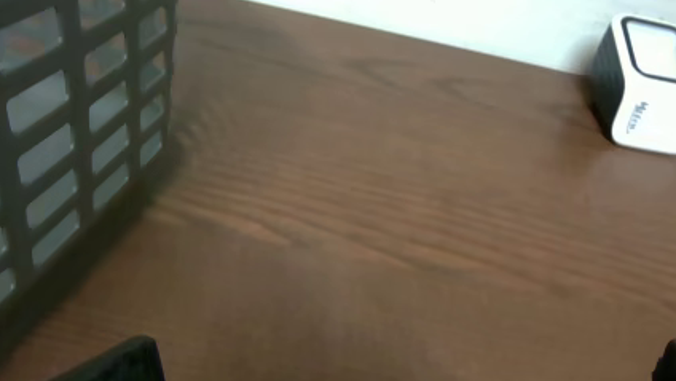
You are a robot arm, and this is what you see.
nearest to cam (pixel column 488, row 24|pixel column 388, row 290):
pixel column 388, row 290
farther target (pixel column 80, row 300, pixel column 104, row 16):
pixel column 80, row 300
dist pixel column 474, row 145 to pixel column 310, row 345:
23 centimetres
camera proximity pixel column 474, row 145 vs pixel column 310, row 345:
pixel column 310, row 345
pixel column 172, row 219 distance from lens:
32 centimetres
